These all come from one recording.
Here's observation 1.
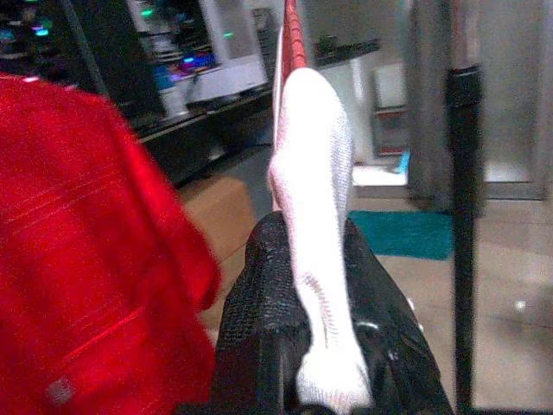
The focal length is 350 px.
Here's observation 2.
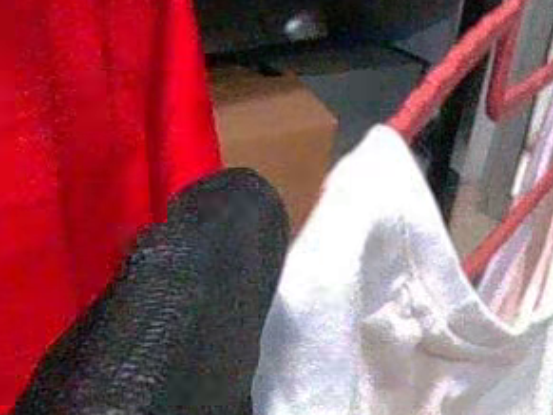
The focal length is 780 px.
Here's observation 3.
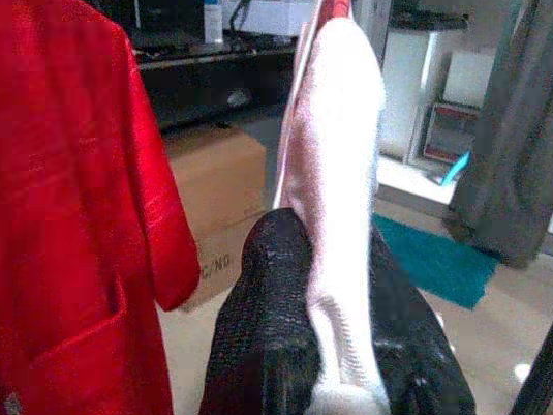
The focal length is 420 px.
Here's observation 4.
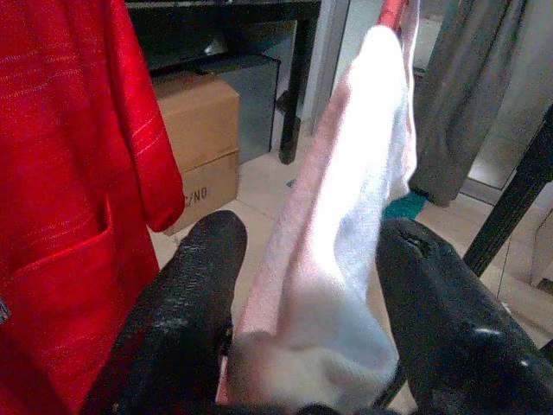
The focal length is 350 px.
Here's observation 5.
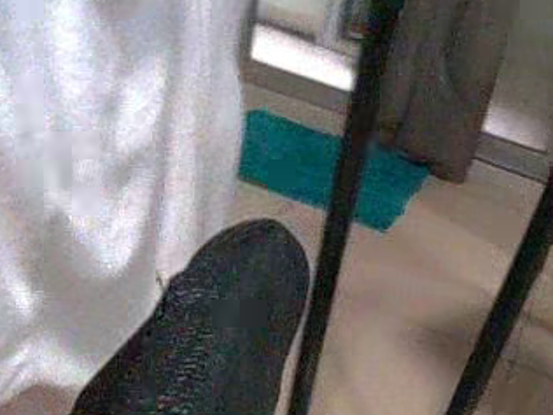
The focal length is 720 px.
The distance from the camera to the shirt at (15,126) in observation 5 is 12 inches.
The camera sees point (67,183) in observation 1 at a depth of 11 inches.
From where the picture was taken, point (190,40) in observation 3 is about 35 inches away.
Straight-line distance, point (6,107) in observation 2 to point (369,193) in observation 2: 7 inches.
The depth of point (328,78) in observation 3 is 3 inches.
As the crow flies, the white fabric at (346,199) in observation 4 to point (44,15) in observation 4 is 7 inches.
